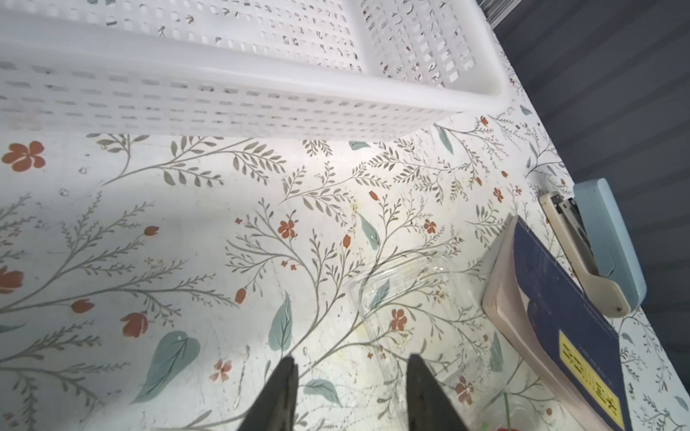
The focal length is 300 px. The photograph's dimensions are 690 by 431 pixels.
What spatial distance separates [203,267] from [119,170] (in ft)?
0.234

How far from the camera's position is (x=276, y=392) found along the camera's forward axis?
7.9 centimetres

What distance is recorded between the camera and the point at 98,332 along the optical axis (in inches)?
5.81

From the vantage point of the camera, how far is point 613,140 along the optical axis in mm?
470

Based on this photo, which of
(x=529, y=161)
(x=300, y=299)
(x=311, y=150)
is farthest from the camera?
(x=529, y=161)

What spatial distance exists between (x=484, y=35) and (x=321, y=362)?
25.2 centimetres

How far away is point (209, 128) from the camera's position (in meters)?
0.186

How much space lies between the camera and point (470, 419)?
0.231m

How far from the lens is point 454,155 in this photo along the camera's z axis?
0.333 metres

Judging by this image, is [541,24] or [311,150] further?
[541,24]

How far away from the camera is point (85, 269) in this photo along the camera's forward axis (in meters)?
0.153

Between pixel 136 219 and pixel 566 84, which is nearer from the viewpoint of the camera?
pixel 136 219

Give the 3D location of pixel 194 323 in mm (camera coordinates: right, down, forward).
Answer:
(-83, 55, 167)

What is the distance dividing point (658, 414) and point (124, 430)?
528 millimetres

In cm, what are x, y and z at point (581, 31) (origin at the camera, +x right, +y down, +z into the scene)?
(39.4, -28.7, 47.6)

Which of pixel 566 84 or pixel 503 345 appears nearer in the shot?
pixel 503 345

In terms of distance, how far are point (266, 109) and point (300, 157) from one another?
0.072 meters

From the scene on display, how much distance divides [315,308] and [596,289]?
35.2 cm

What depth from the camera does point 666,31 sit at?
1.311ft

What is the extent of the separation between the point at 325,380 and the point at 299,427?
1.04 inches

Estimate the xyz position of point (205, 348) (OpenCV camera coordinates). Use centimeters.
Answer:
(-7.6, 6.8, 16.6)

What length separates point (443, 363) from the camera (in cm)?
23.6

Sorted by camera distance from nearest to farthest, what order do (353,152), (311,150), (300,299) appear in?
(300,299) → (311,150) → (353,152)
